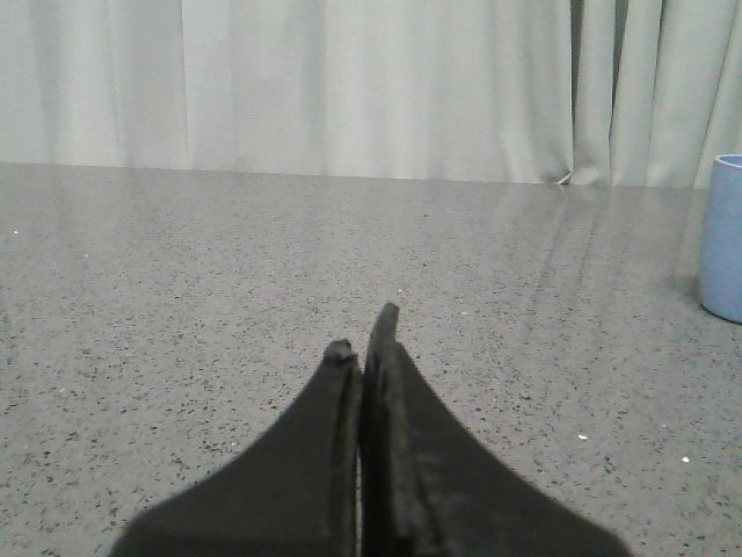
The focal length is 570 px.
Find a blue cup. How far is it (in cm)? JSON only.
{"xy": [720, 267], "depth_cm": 38.9}
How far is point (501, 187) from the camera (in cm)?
77.1
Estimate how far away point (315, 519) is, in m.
0.059
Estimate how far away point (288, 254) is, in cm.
48.6
